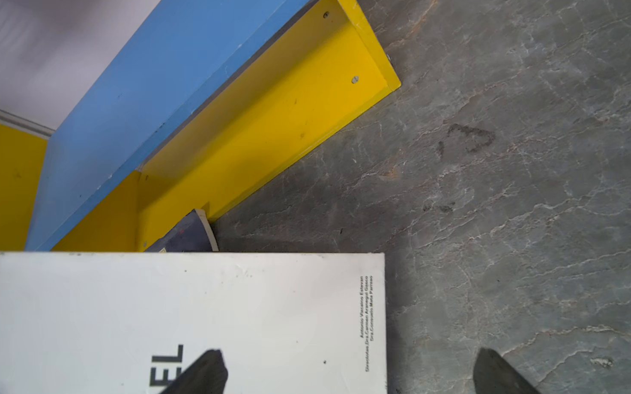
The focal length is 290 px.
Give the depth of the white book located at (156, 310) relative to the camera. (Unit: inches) About 6.6 in from the camera.
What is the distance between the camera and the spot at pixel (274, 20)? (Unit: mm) 231 mm or so.
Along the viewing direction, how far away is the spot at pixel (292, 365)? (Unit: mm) Around 190 mm.
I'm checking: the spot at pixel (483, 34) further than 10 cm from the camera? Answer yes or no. yes
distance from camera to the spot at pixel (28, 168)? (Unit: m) Its depth is about 0.470 m.
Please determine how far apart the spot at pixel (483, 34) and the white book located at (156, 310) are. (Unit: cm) That's roughly 34.3 cm.
